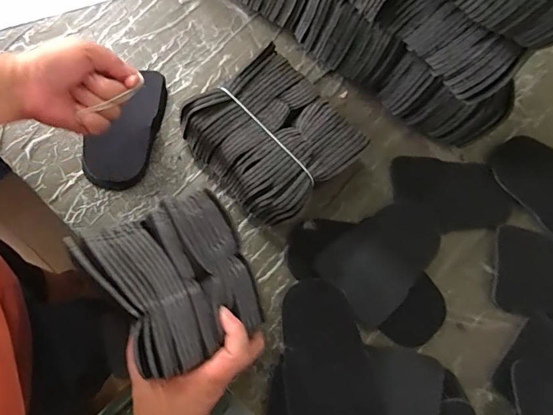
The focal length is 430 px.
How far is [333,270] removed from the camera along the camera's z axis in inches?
19.59

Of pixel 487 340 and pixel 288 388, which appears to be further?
pixel 487 340

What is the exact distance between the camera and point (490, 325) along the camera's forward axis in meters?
0.529

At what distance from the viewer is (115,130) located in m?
0.465

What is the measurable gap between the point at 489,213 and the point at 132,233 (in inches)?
16.20

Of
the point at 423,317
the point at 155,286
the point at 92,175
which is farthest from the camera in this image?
the point at 423,317

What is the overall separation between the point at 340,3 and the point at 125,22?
0.883 ft

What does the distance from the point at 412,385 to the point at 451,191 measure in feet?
0.707

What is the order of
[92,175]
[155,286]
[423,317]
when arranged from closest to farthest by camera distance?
1. [155,286]
2. [92,175]
3. [423,317]

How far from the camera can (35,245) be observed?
1.182m

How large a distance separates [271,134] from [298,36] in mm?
174

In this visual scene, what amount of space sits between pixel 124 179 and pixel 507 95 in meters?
0.412

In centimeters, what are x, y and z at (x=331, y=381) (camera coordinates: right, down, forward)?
(5.3, 18.1, 48.8)

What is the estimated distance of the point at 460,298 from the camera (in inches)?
20.80

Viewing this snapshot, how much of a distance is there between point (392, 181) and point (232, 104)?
0.225 m

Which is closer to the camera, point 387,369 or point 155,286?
point 155,286

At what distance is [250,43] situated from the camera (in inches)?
21.11

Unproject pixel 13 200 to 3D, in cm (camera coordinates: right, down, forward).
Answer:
(-81.1, -1.8, 121.2)

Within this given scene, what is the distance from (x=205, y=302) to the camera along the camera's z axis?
1.214 ft

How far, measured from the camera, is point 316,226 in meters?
0.509

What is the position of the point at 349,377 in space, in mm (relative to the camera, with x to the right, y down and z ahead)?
(73, 176, 489)

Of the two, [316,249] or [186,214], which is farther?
[316,249]

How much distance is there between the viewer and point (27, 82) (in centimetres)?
34.1
